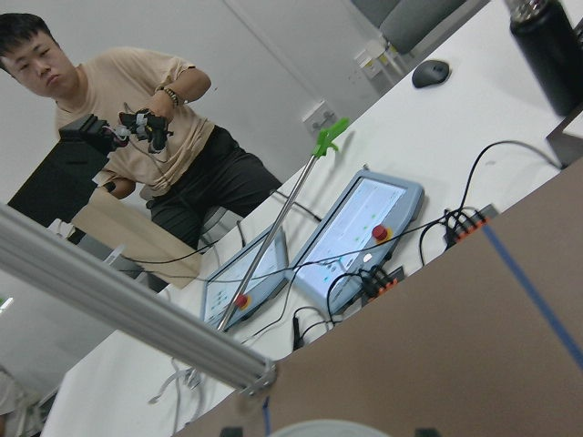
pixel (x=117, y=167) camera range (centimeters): 166
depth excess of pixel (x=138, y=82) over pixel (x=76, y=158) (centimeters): 41
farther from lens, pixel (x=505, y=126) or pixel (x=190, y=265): pixel (x=190, y=265)
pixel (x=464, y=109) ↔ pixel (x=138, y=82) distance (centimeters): 112
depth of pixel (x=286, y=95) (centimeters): 236
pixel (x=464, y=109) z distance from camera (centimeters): 88
